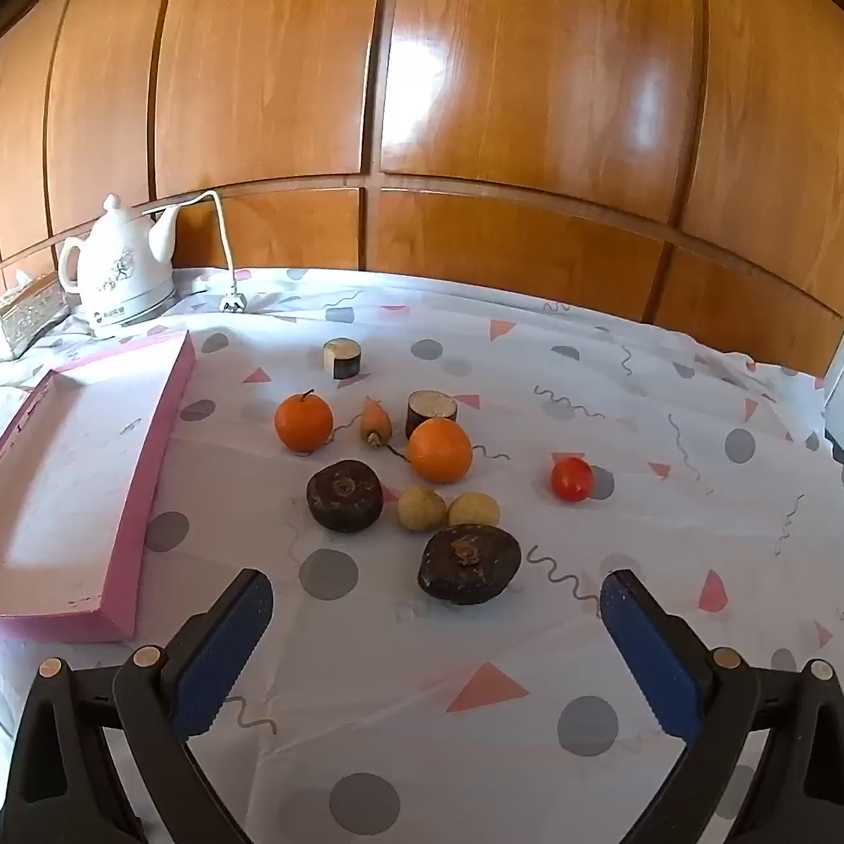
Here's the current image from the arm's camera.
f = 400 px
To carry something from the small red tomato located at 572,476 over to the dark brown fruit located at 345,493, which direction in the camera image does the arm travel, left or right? Left.
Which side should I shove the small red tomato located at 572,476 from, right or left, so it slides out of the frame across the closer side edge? Left.
